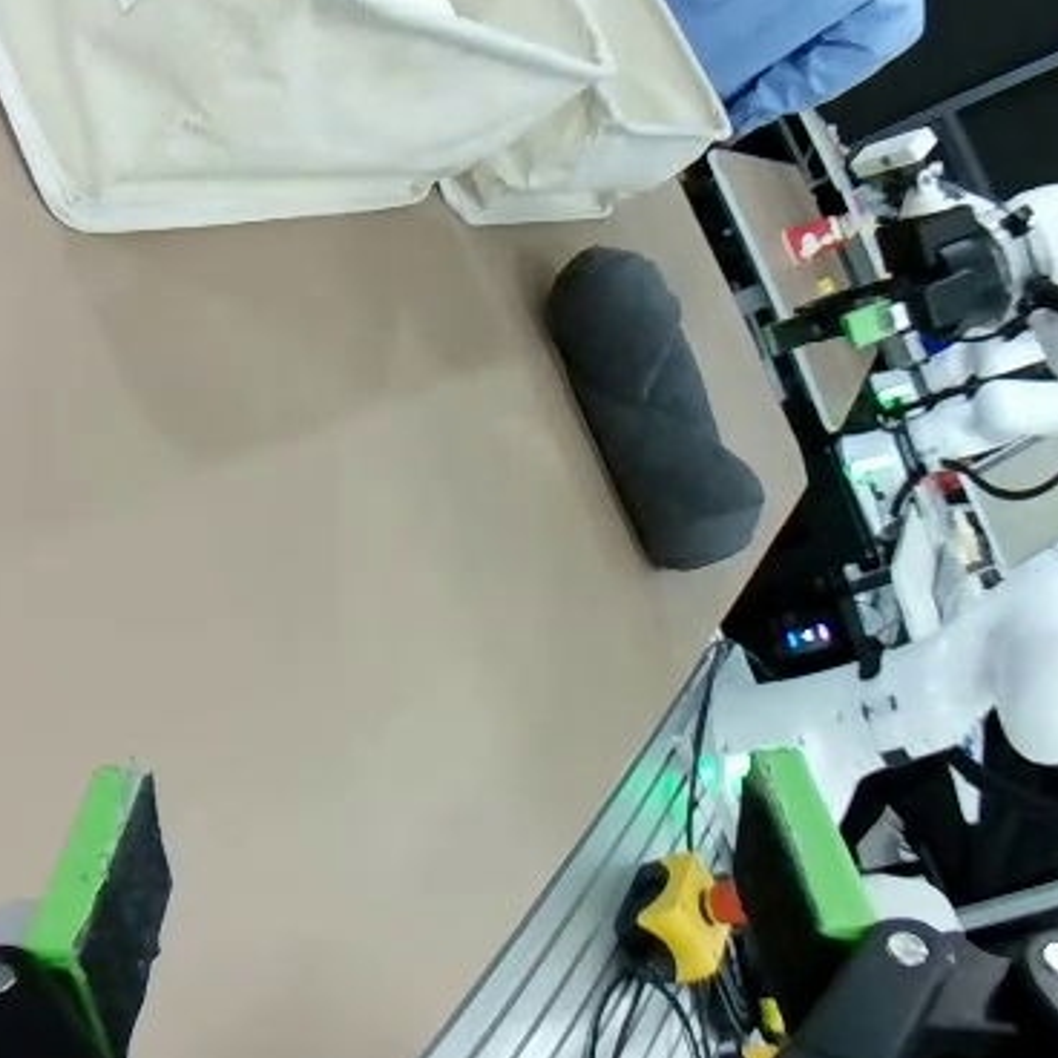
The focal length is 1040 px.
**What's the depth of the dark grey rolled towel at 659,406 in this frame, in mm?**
623mm.

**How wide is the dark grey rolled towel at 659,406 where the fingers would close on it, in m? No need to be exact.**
0.08m.

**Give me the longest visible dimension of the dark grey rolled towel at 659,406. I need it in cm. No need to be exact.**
21cm.

